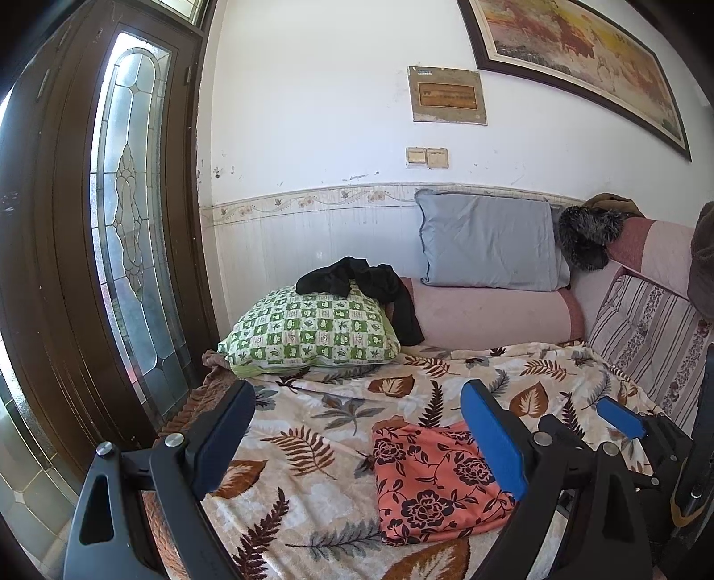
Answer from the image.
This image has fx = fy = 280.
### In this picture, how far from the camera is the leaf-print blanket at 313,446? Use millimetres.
I'd estimate 524 mm.

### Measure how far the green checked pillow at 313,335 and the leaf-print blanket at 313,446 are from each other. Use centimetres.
My estimate is 31.5 cm.

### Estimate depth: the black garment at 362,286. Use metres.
Somewhere near 0.911 m.

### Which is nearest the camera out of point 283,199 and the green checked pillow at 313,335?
It's the green checked pillow at 313,335.

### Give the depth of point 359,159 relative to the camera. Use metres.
Roughly 1.007 m.

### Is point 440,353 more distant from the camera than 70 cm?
Yes

